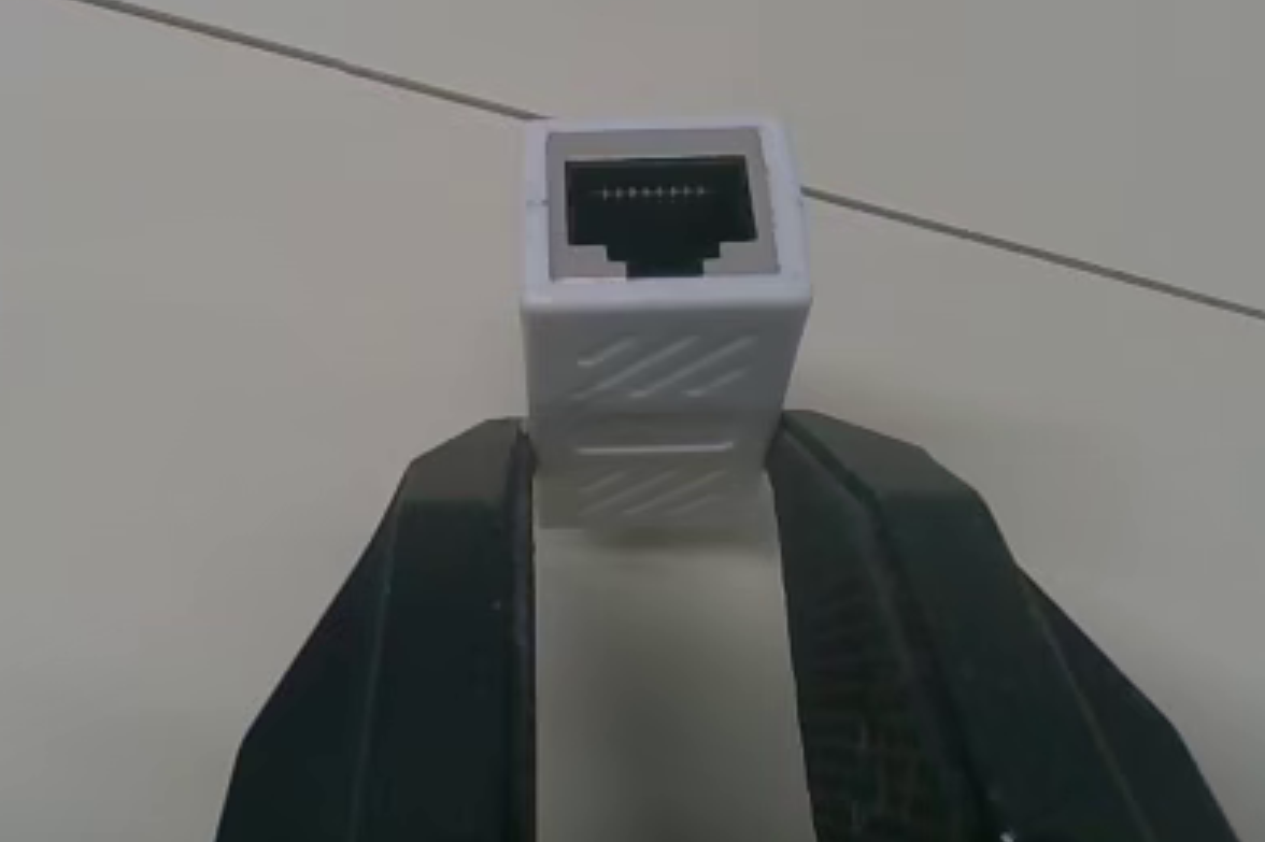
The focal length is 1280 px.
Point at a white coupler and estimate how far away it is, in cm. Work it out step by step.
Location: (656, 337)
Edges: (524, 325), (805, 325)
Span in pixels = 805 − 524 = 281 px
Actual span ≈ 2.0 cm
Distance from the camera = focal length × actual span ÷ span in pixels = 1280 × 2.0 ÷ 281 = 9.1 cm
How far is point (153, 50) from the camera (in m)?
0.155
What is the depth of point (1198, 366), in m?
0.131
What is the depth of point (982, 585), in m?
0.069
